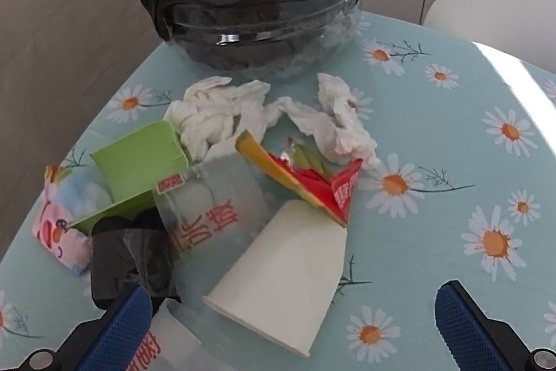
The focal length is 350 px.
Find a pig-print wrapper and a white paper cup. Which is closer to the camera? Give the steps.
Pig-print wrapper: pixel (61, 227), depth ~ 26.7 cm
White paper cup: pixel (284, 276), depth ~ 20.8 cm
Compare the depths: 20.8 < 26.7
Closer: white paper cup
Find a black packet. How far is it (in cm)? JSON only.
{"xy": [130, 259], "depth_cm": 21.9}
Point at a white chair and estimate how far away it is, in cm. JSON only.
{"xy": [531, 18], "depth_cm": 39.3}
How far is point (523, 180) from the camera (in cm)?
29.0
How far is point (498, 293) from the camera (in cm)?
24.0
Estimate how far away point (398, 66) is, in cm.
37.5
